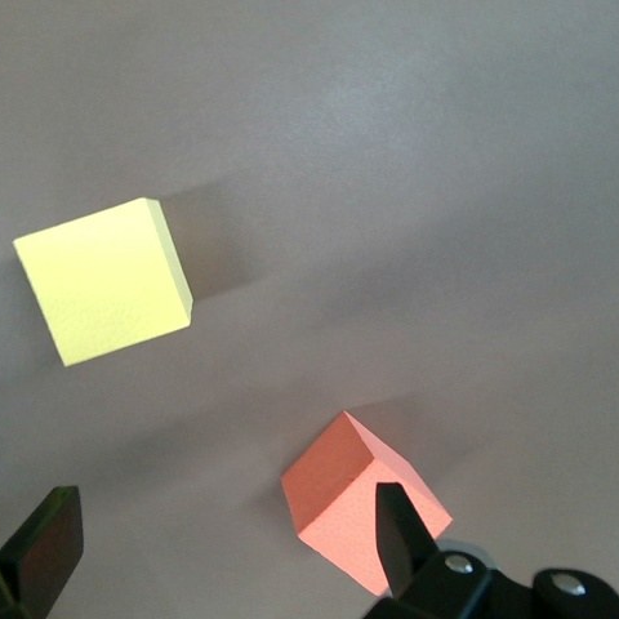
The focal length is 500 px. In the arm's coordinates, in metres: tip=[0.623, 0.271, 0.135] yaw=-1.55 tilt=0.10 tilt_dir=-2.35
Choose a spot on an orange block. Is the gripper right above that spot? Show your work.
Orange block: pixel (329, 484)
Going straight down, the gripper lands at: (225, 368)
Offset right in the image: about 0.054 m
Offset up in the image: about -0.053 m
Image right, in the arm's axes = (cos(yaw), sin(yaw)) = (cos(-1.55), sin(-1.55)) = (0.021, -1.000)
Image up, in the arm's axes = (-sin(yaw), cos(yaw)) = (1.000, 0.021)
Move = offset right * image right + offset up * image up = 0.054 * (0.021, -1.000) + (-0.053) * (1.000, 0.021) = (-0.052, -0.055) m
New position = tip + move = (0.623, 0.271) + (-0.052, -0.055) = (0.571, 0.216) m
Distance to move = sqrt((-0.052)^2 + (-0.055)^2) = 0.076 m
Lined up (within 0.02 m)? 0.076 >= 0.02, so no
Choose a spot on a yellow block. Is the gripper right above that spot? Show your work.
Yellow block: pixel (106, 276)
Going straight down, the gripper lands at: (225, 368)
Offset right in the image: about -0.052 m
Offset up in the image: about 0.064 m
Image right, in the arm's axes = (cos(yaw), sin(yaw)) = (cos(-1.55), sin(-1.55)) = (0.021, -1.000)
Image up, in the arm's axes = (-sin(yaw), cos(yaw)) = (1.000, 0.021)
Move = offset right * image right + offset up * image up = -0.052 * (0.021, -1.000) + 0.064 * (1.000, 0.021) = (0.063, 0.053) m
New position = tip + move = (0.623, 0.271) + (0.063, 0.053) = (0.686, 0.324) m
Distance to move = sqrt(0.063^2 + 0.053^2) = 0.082 m
Lined up (within 0.02 m)? 0.082 >= 0.02, so no
